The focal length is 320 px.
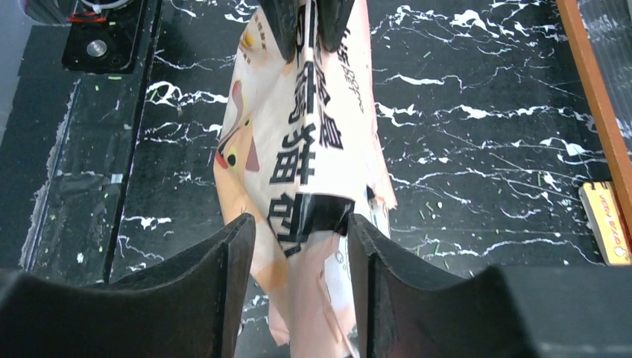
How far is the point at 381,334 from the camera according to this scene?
0.073 metres

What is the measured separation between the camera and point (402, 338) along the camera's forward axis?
61 mm

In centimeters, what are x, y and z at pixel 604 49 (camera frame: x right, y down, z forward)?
(33.7, -15.5, 37.4)

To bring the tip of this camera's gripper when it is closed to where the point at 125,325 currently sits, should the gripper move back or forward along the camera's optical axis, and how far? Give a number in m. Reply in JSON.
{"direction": "back", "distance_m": 0.099}

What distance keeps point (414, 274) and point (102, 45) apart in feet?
1.311

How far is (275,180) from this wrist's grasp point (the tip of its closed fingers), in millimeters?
22

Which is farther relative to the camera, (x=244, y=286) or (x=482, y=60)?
(x=482, y=60)

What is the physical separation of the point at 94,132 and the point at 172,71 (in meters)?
0.098

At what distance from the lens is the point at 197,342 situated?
0.074m

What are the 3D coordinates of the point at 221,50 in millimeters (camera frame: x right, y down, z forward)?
(-103, -143, 350)

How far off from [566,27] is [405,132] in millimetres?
231

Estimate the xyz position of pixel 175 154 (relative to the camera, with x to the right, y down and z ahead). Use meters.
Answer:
(-0.136, -0.027, 0.311)

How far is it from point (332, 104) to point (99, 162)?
0.874 feet

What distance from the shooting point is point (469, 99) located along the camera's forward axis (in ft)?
1.138

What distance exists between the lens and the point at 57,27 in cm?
34.8

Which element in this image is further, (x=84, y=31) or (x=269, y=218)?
(x=84, y=31)

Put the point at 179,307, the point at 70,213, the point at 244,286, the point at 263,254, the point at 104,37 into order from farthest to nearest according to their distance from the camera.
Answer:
the point at 104,37 > the point at 70,213 > the point at 263,254 > the point at 244,286 > the point at 179,307

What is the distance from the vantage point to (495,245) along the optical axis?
0.301 meters

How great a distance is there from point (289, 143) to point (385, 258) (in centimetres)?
8.0

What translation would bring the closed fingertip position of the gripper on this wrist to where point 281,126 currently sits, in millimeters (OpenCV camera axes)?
(-10, -46, 15)

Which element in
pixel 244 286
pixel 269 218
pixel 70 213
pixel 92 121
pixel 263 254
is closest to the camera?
pixel 244 286

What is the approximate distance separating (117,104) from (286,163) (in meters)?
0.271

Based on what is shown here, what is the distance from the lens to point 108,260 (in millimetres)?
281

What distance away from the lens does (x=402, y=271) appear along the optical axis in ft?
0.259

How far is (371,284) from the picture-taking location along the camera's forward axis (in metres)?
0.084

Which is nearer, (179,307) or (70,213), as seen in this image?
(179,307)

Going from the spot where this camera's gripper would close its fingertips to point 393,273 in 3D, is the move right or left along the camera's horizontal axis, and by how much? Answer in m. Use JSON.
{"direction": "right", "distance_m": 0.026}
